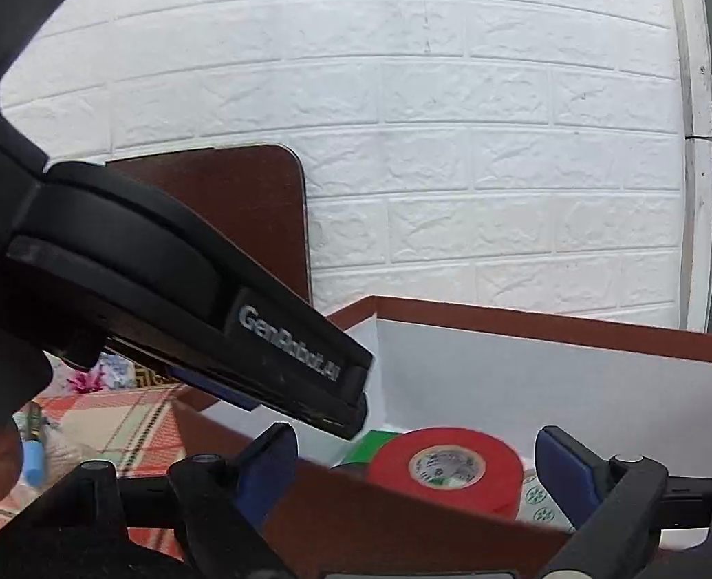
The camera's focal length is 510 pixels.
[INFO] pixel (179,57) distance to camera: 0.47 m
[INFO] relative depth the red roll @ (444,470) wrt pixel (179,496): 0.14 m
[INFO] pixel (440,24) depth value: 0.48 m
